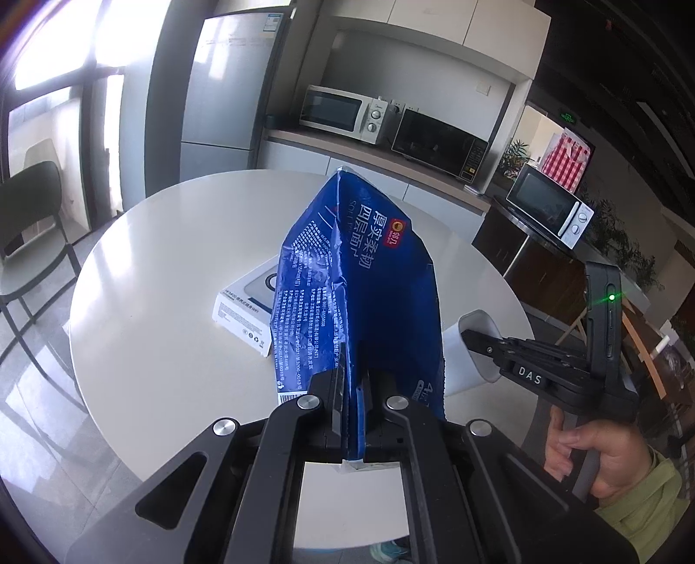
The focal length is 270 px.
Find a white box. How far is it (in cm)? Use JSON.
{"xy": [242, 310], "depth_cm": 22.9}
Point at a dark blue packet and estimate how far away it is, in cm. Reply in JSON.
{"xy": [355, 275], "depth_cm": 11.8}
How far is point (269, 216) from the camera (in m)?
0.450
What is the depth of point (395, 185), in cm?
115.5
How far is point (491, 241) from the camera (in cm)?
158.8
